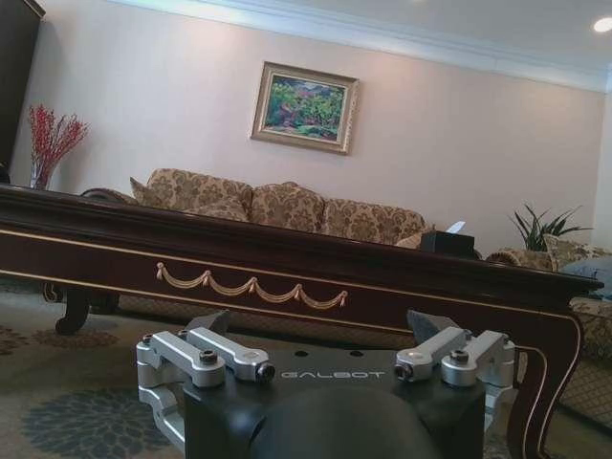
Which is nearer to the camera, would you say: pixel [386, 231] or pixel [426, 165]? Between pixel [386, 231] and pixel [426, 165], the one that comes first in depth is pixel [386, 231].
